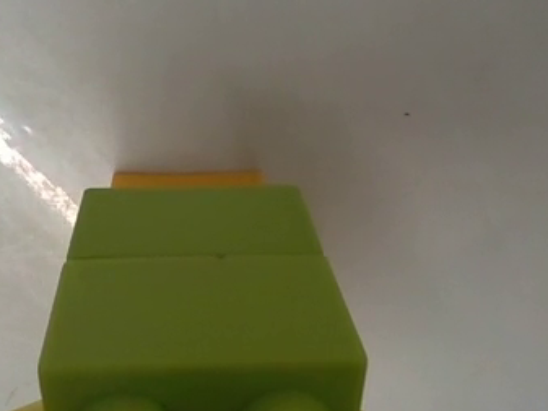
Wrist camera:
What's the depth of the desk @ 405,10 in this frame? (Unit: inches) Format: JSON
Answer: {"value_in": 5}
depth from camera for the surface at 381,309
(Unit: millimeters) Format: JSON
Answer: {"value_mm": 158}
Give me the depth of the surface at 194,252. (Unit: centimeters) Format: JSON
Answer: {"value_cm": 8}
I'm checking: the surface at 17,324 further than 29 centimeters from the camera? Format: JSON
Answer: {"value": false}
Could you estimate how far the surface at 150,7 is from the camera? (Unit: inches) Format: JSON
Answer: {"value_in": 5}
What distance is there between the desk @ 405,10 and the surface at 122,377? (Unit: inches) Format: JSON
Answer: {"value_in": 4}
